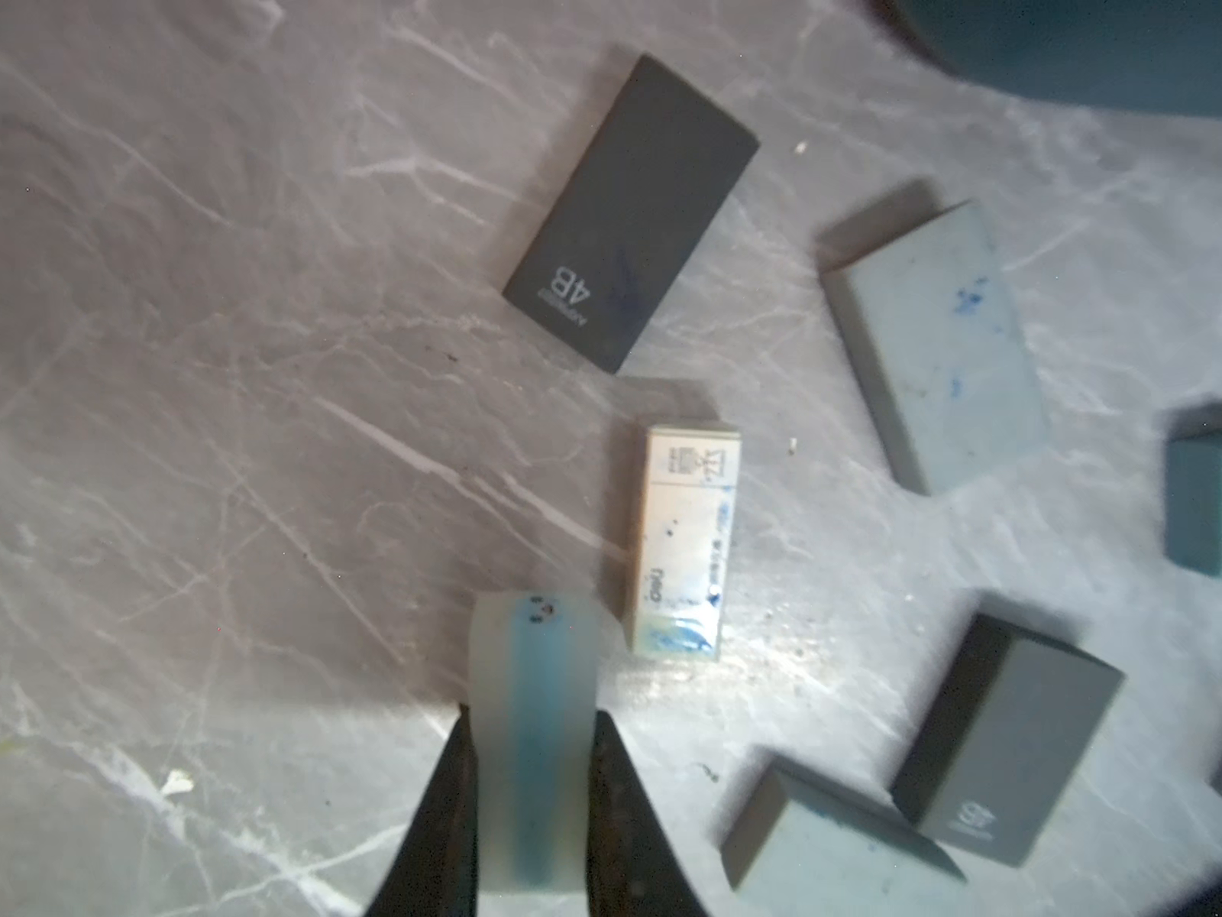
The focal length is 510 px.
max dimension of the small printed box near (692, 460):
4.2 cm
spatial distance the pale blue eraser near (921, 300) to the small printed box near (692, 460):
4.8 cm
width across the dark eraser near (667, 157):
2.4 cm
